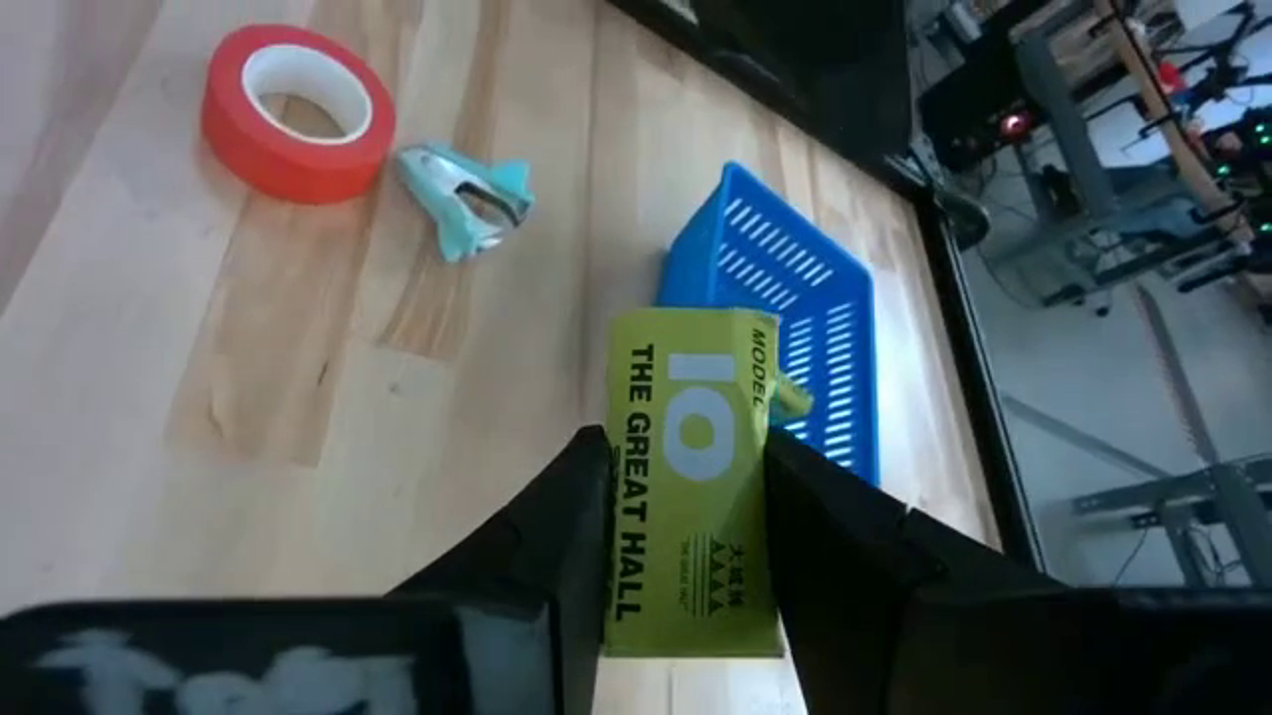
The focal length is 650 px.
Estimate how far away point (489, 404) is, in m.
0.254
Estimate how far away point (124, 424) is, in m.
0.181
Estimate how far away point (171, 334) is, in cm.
19.7
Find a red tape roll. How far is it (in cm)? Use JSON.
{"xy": [299, 114], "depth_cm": 25.1}
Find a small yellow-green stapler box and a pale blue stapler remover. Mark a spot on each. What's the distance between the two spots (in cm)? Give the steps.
Small yellow-green stapler box: at (684, 477), depth ≈ 9.6 cm
Pale blue stapler remover: at (468, 195), depth ≈ 26.8 cm
Gap in the image plane ≈ 11.4 cm
Depth gap = 26.8 - 9.6 = 17.2 cm
Distance = sqrt(gap in the image plane^2 + depth gap^2) = sqrt(11.4^2 + 17.2^2) = 20.6 cm
